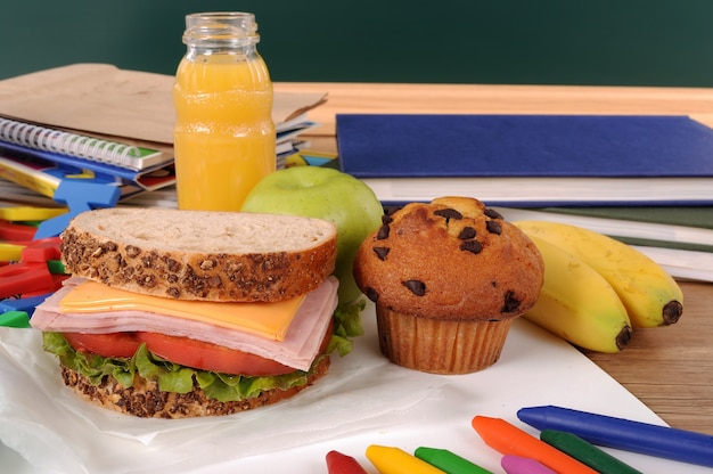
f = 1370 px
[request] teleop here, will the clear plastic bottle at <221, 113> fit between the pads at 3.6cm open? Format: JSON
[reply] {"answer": false}
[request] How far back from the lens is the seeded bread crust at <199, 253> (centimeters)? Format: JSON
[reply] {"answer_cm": 56.8}
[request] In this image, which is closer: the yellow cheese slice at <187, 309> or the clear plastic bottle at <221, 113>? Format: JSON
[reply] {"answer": "yellow cheese slice"}
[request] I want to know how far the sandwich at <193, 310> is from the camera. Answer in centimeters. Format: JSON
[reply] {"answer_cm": 56.4}
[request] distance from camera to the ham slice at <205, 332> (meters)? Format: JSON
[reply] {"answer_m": 0.563}
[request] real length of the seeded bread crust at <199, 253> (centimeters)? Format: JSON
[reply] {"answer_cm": 11.6}
